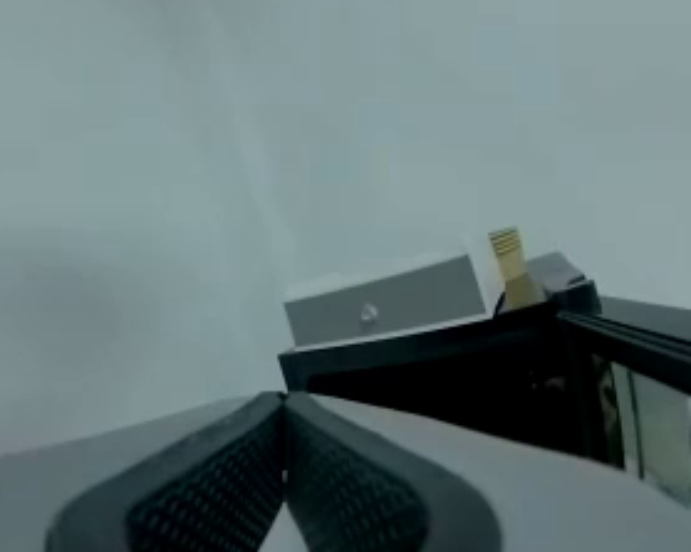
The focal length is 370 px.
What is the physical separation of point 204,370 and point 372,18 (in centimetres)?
84.5

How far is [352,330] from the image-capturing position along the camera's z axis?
0.45 m

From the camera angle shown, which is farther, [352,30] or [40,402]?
[352,30]

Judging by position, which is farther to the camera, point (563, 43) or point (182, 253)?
point (182, 253)

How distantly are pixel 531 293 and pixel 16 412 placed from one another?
72.3cm

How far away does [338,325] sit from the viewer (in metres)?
0.45

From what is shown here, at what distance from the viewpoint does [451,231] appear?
28.03 inches

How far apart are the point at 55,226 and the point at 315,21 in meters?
0.71

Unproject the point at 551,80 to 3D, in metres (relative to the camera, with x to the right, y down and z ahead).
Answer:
(0.389, -0.342, 0.600)

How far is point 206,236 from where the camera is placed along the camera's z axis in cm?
85.0

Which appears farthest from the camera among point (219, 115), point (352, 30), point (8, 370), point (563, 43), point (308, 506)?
point (219, 115)

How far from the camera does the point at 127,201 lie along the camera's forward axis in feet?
2.23

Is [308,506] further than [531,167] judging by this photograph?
No

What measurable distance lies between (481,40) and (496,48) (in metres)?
0.03

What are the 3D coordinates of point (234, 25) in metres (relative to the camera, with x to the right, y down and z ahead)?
(-0.277, -0.651, 0.810)

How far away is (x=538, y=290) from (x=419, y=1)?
0.63 metres

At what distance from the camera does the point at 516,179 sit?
0.66 meters

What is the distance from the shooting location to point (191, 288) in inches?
30.82

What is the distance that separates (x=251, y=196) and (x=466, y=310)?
616 millimetres

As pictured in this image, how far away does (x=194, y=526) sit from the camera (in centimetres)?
7.3

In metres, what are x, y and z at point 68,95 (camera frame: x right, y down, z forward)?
(-0.571, -0.366, 0.585)

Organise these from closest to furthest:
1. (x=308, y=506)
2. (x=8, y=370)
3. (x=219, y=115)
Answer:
(x=308, y=506) < (x=8, y=370) < (x=219, y=115)

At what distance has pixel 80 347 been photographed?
546mm
